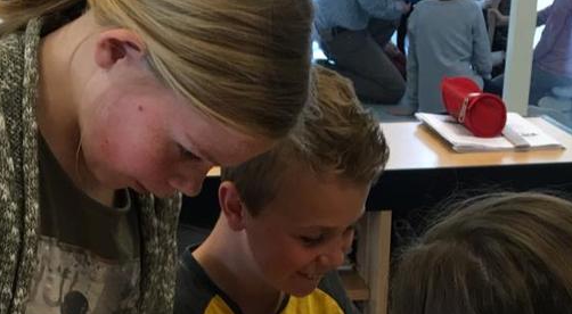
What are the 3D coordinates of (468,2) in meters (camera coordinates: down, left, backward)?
(-0.64, -0.75, -3.87)

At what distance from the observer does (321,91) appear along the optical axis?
1158 millimetres

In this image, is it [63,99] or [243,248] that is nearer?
[63,99]

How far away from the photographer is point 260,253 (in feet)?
3.85

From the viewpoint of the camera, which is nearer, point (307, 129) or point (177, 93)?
point (177, 93)

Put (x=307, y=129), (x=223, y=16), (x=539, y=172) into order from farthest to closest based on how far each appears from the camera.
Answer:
(x=539, y=172) > (x=307, y=129) > (x=223, y=16)

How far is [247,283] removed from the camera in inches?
47.1

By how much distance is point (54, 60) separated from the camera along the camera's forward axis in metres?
0.83

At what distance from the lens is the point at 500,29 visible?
4024mm

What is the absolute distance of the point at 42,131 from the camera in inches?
32.8

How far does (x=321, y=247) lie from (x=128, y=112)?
0.45 m

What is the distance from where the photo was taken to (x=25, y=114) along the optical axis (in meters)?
0.79

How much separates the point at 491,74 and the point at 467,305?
3445mm

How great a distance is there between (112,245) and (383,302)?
0.99m

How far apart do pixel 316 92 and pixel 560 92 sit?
3.27 metres

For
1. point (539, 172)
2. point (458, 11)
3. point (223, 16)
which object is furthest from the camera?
point (458, 11)

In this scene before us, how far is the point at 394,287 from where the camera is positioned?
82 cm

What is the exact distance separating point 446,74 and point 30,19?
10.6 ft

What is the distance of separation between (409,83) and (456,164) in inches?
92.9

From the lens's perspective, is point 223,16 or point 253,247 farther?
point 253,247

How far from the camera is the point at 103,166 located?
0.84m

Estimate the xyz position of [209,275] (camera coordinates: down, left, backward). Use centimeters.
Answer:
(15, 10, -119)

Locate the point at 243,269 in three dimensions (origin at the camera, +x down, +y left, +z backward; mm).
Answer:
(146, 55, -1195)
